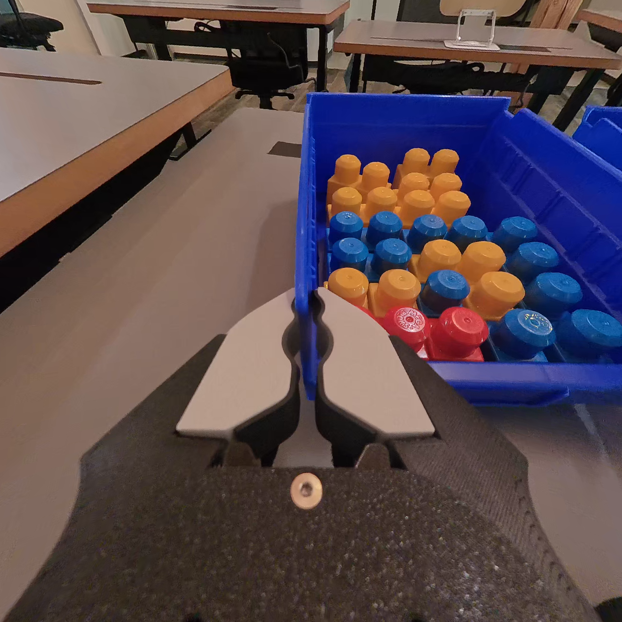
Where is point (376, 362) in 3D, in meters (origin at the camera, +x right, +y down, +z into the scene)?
(0.021, 0.017, 0.083)

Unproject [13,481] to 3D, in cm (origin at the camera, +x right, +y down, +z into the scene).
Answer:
(-17.3, 9.9, 15.1)

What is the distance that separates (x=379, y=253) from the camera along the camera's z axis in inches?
7.60

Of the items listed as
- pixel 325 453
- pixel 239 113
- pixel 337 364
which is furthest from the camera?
pixel 239 113

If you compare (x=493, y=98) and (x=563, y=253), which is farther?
(x=493, y=98)

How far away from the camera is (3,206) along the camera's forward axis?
212 millimetres

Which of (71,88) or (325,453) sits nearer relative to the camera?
(325,453)

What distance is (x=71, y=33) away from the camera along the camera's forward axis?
3.362m

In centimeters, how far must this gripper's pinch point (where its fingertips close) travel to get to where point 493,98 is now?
29.9

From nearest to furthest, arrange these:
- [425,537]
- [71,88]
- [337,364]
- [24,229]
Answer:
[425,537]
[337,364]
[24,229]
[71,88]

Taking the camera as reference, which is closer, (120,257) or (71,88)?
(120,257)

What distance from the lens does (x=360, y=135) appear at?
0.294 meters

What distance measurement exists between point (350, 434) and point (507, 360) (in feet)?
0.470

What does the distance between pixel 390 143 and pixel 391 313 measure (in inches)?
9.49

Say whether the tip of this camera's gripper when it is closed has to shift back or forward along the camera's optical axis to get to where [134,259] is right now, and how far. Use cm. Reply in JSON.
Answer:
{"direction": "forward", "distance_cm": 12.0}

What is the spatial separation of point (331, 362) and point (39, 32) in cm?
408.0

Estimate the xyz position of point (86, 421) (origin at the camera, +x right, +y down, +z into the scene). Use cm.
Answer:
(-14.8, 7.3, 17.2)

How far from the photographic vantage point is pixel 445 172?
27.8 centimetres

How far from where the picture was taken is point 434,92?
1.468 meters

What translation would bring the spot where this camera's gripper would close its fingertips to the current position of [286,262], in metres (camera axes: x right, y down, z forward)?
(-0.024, -0.041, 0.124)

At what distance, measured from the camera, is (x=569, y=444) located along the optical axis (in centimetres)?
16.8

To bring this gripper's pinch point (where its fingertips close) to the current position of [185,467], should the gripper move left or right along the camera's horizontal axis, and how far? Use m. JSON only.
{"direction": "left", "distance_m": 0.026}

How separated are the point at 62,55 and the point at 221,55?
4.469m

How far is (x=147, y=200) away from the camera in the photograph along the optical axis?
1.079 feet

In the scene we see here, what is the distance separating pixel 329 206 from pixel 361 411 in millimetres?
226

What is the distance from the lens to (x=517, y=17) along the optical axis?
2.227 m

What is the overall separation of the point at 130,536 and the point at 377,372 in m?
0.065
